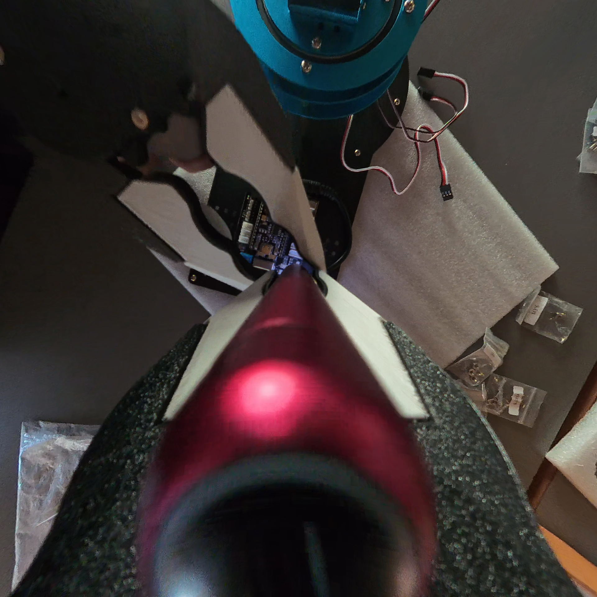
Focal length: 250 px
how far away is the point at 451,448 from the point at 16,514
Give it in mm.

Estimated: 408 millimetres.

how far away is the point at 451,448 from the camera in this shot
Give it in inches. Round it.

Close to 2 inches.

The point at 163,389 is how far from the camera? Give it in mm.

The camera is 70 millimetres from the point at 163,389.

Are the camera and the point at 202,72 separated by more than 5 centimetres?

Yep.

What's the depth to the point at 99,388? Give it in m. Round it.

0.24 metres from the camera.

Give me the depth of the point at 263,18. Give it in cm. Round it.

I'd estimate 15 centimetres.

